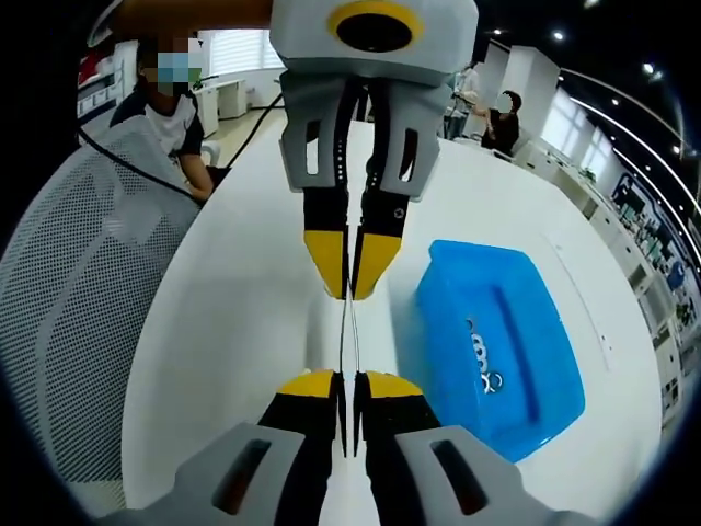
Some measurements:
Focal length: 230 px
* **measured depth of the spot at pixel (403, 316):** 19 cm
* **measured depth of the spot at pixel (450, 244):** 17 cm
* **measured depth of the spot at pixel (216, 434):** 10 cm
